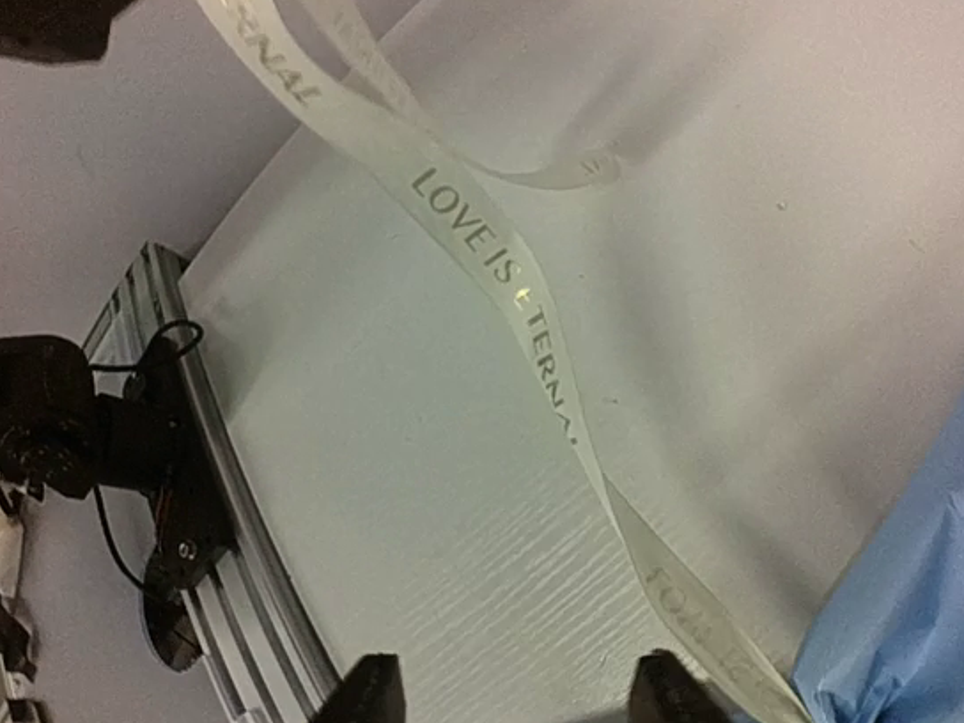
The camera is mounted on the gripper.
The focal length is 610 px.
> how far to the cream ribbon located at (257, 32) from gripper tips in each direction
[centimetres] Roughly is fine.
7 centimetres to the left, then 11 centimetres up, then 9 centimetres forward.
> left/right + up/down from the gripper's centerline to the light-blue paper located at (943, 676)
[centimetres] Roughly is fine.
12 centimetres to the right, then 5 centimetres down.
